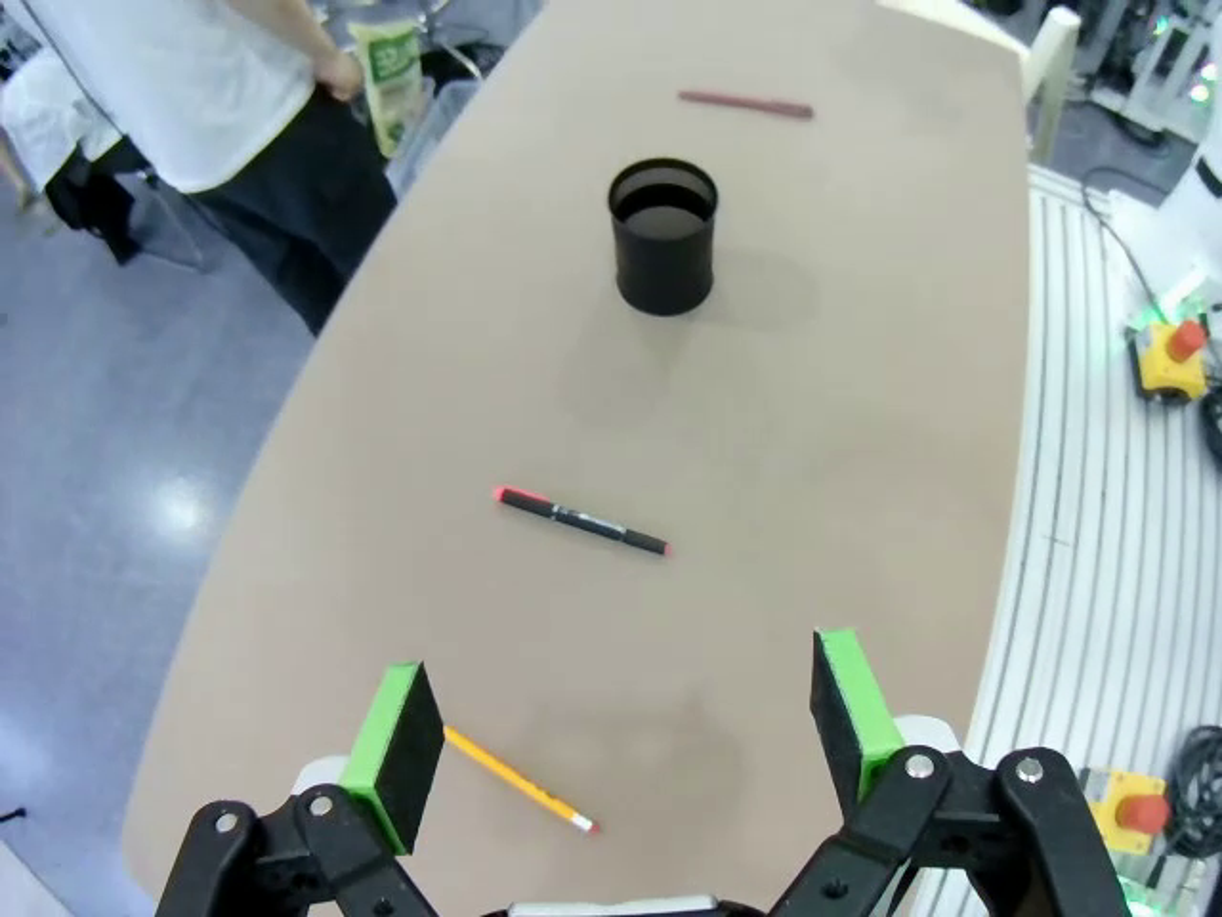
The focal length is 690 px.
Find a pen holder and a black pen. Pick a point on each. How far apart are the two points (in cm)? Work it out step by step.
Pen holder: pixel (663, 199), depth: about 52.4 cm
Black pen: pixel (516, 497), depth: about 50.7 cm
Difference in the image plane: about 26.1 cm
Depth difference = 52.4 - 50.7 = 1.7 cm
Distance = sqrt(difference in the image plane^2 + depth difference^2) = sqrt(26.1^2 + 1.7^2) = 26.2 cm
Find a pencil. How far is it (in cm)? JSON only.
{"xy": [558, 803], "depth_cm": 43.3}
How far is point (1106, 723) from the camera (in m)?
0.53
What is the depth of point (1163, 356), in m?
0.60
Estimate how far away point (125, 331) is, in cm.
185.0
